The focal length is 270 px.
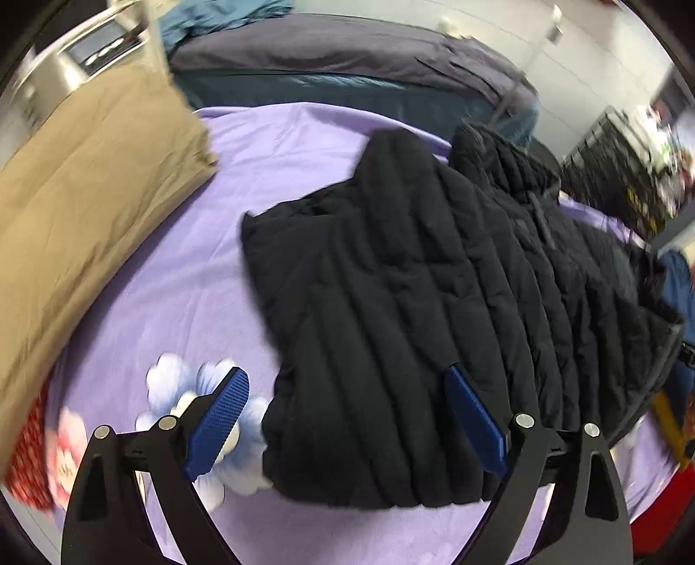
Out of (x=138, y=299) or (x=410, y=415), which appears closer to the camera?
(x=410, y=415)

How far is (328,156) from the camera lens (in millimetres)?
295

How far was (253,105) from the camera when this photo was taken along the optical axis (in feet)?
2.55

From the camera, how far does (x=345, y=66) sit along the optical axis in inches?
23.11

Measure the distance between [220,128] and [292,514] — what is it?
0.47 meters

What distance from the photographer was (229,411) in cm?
8.8

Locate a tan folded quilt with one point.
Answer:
(87, 209)

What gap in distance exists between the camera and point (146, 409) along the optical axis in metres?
0.17

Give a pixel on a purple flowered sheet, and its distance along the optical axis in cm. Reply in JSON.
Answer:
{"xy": [269, 144], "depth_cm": 29.8}

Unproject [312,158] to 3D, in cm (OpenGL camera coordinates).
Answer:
(-4.2, 16.0, -29.1)

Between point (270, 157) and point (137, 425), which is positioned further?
point (270, 157)

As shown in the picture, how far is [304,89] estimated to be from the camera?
2.251ft

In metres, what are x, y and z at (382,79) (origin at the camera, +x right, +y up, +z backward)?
(0.105, 0.627, -0.597)

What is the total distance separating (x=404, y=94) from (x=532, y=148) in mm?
741

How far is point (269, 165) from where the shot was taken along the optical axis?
0.28 metres

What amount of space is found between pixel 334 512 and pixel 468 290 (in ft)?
0.60

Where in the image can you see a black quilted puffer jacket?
[413,304]

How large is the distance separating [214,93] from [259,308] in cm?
106.5

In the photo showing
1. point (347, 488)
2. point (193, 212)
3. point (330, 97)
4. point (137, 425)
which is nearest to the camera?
point (347, 488)

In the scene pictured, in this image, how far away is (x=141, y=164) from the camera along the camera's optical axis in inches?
6.83
